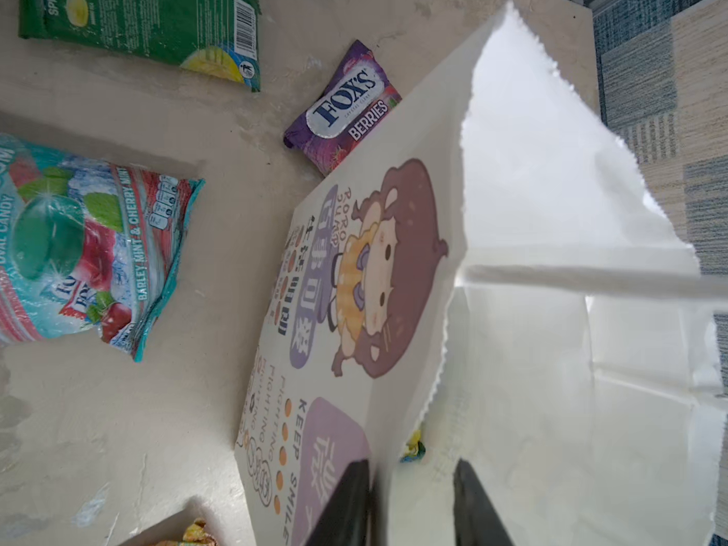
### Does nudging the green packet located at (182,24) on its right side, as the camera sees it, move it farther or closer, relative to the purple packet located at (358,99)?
Farther

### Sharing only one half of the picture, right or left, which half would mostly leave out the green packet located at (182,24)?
Right

